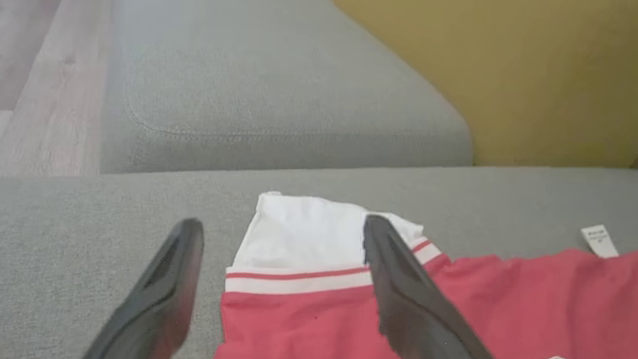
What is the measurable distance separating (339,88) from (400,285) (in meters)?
0.577

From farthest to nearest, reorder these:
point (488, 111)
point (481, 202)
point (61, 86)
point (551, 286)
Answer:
1. point (61, 86)
2. point (488, 111)
3. point (481, 202)
4. point (551, 286)

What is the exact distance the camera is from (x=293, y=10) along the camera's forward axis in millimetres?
903

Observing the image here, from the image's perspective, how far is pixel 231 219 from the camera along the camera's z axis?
0.336 m

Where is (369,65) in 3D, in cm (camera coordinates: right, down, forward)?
(8.6, -20.0, 73.9)

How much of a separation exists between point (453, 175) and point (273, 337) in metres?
0.323

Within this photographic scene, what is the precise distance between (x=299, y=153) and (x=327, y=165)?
0.149ft

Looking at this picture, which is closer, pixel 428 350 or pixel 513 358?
pixel 428 350

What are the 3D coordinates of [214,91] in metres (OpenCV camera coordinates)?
(-0.143, -0.121, 0.556)

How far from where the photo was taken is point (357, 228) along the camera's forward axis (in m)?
0.325

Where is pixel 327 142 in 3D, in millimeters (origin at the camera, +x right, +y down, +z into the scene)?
(11, -51, 576)

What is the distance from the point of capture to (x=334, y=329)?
0.256 metres

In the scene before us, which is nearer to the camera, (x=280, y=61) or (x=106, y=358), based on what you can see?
(x=106, y=358)

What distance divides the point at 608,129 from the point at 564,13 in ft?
0.694

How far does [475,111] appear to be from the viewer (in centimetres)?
76.1

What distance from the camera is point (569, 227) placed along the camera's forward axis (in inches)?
16.97

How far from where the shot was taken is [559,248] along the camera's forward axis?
1.295 feet

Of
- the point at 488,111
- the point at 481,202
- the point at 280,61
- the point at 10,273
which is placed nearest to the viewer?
the point at 10,273

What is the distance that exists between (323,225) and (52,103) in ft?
3.491

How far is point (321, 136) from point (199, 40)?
0.898ft

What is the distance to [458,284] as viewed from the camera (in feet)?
0.997

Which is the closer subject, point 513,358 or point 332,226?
point 513,358

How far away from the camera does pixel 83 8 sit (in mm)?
1663
